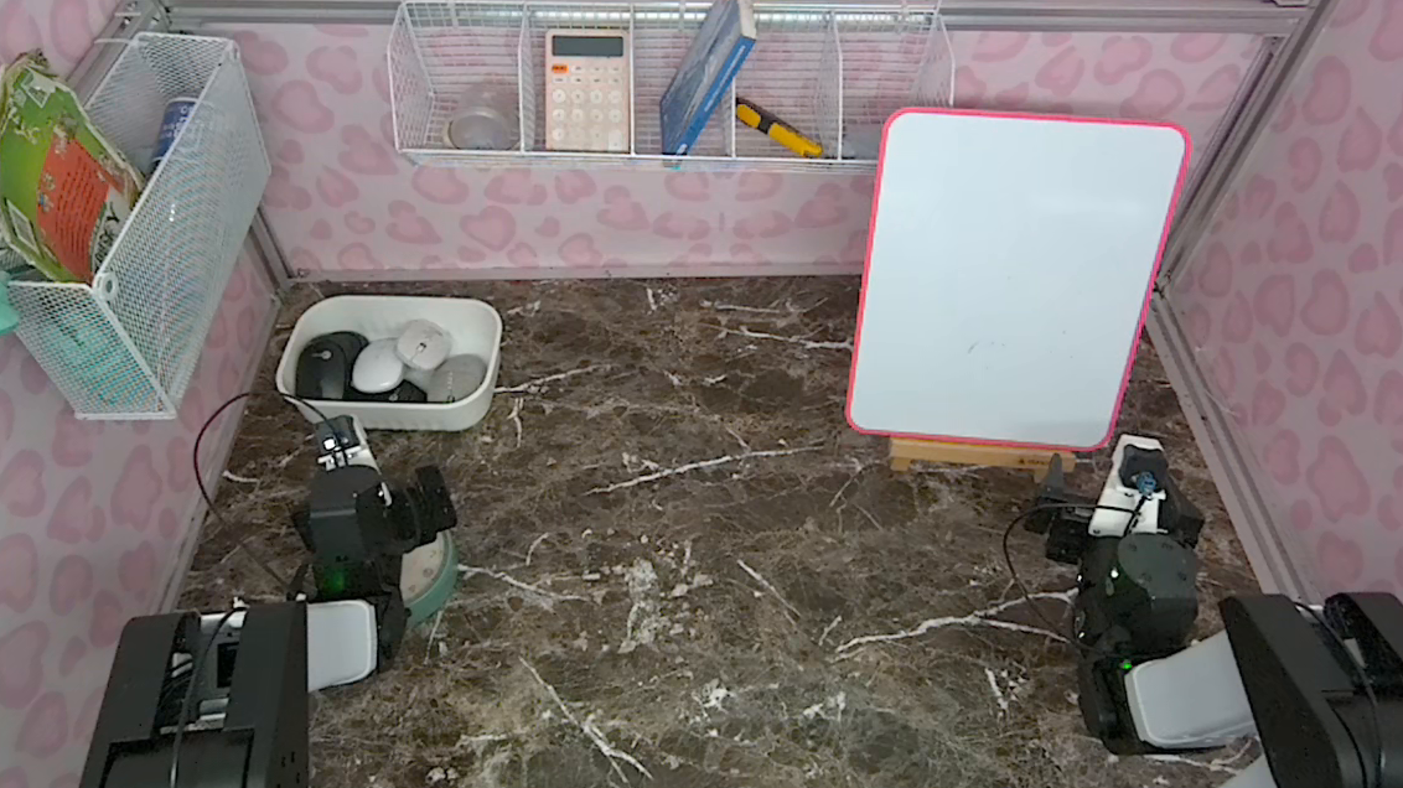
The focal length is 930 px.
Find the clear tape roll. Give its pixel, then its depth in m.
(474, 129), 0.992 m
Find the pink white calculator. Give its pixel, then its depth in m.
(588, 99), 0.968 m
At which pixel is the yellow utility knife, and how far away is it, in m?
(783, 134), 0.995 m
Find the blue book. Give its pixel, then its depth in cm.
(698, 94), 92.1 cm
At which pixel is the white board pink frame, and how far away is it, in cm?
(1005, 276), 92.9 cm
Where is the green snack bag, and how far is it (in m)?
(57, 182), 0.751 m
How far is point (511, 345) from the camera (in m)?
1.16
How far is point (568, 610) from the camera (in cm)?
93.8
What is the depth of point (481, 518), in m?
1.00
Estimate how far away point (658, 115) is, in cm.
102.4
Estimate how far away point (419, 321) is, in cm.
115.2
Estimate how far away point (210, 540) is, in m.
0.99
